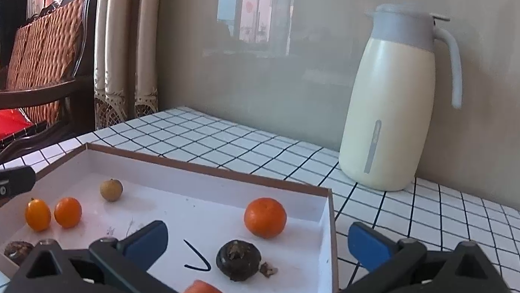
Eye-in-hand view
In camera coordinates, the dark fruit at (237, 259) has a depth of 22 centimeters.
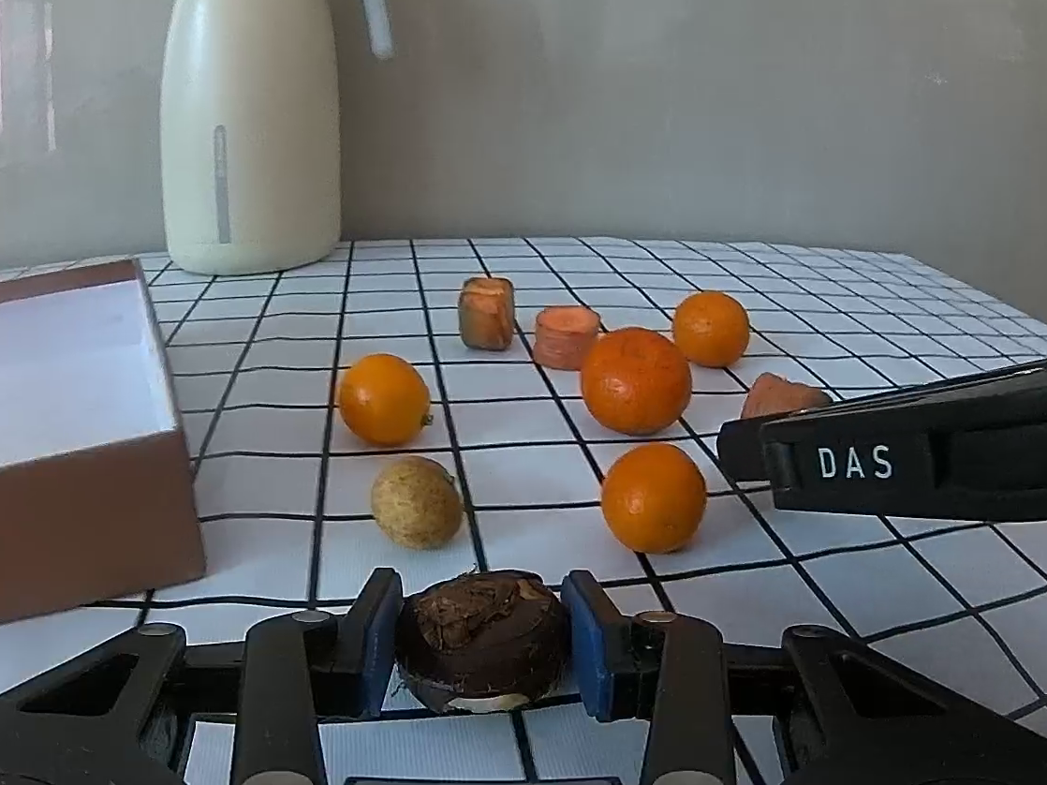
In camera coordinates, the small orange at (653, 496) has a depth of 19 centimeters.
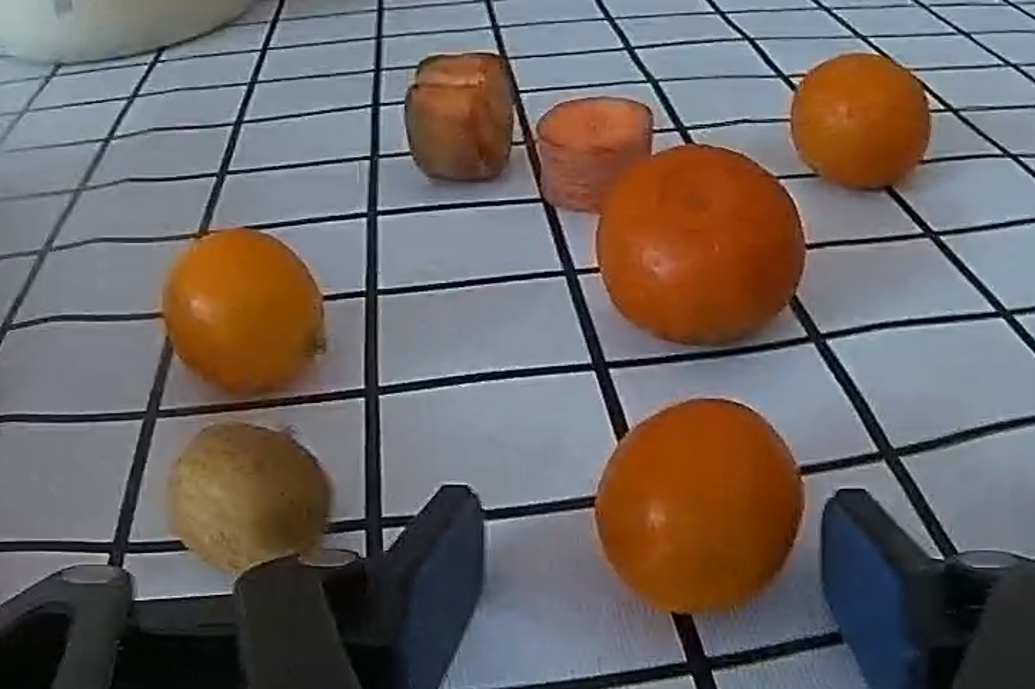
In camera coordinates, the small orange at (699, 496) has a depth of 15 centimeters.
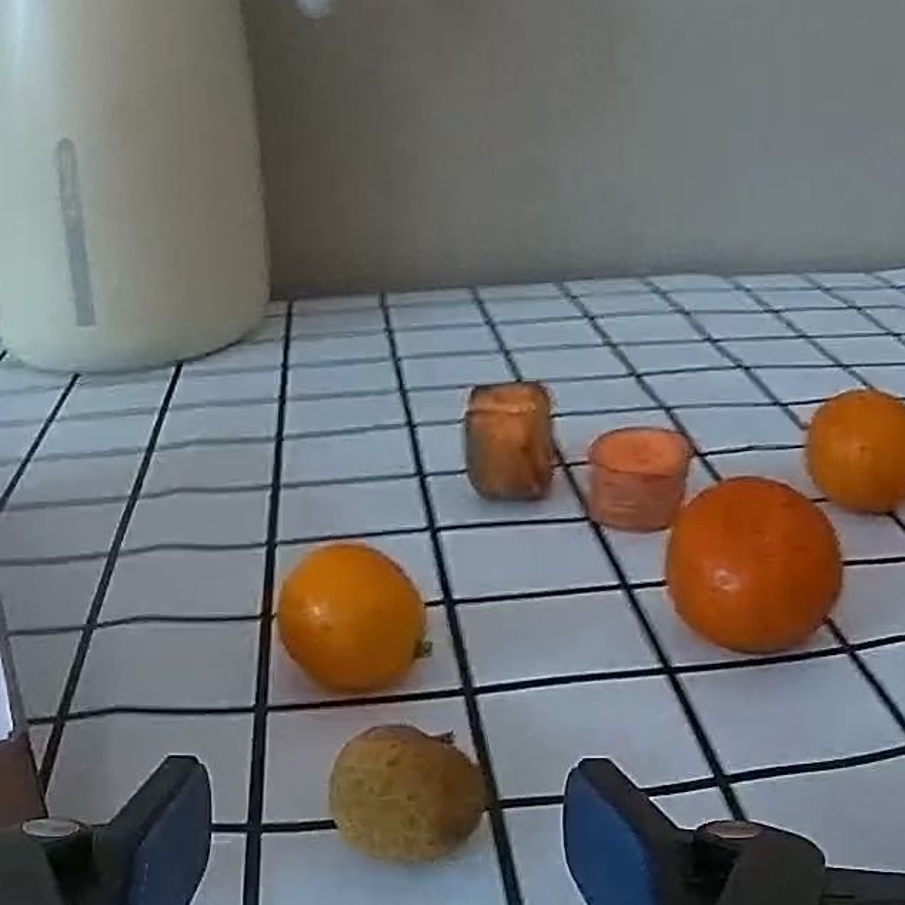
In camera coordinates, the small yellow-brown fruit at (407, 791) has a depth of 18 centimeters.
